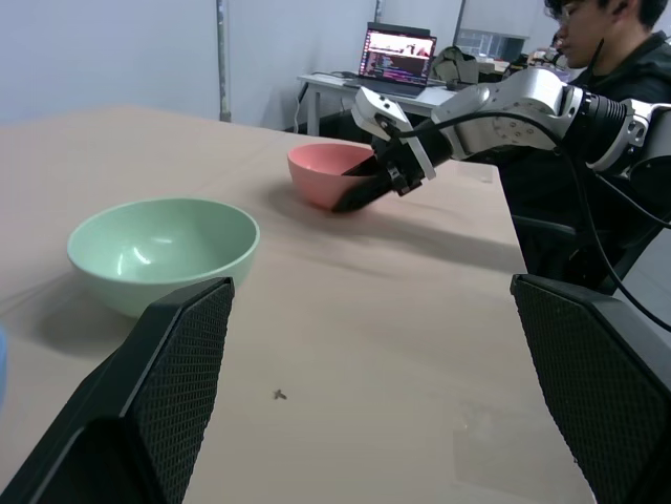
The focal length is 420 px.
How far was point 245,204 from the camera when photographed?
0.487m

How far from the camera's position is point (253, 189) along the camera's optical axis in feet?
1.735

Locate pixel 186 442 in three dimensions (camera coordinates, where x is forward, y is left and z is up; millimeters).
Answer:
(72, 26, -33)

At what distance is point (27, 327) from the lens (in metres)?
0.283

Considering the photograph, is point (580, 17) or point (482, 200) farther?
point (580, 17)

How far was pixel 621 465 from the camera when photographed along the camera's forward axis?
2.55 inches

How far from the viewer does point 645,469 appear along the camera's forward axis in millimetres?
61

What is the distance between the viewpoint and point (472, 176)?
0.680 meters

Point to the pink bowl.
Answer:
(326, 172)

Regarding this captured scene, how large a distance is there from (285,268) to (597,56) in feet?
3.008

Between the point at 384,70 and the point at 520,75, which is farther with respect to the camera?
the point at 384,70

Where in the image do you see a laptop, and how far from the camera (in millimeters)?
(397, 55), 1561 millimeters

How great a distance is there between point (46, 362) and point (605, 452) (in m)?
0.297

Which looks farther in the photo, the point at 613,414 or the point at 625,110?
the point at 625,110

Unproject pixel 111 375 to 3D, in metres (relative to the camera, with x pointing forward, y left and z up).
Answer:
(0.061, 0.033, -0.018)

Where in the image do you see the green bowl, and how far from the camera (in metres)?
[164,249], 0.355 metres

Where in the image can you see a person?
(607,63)

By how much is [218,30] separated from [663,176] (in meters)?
1.304

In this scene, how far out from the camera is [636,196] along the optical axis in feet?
1.410

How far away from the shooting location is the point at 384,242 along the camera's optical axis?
1.423ft

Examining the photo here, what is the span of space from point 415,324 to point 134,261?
23.2 centimetres
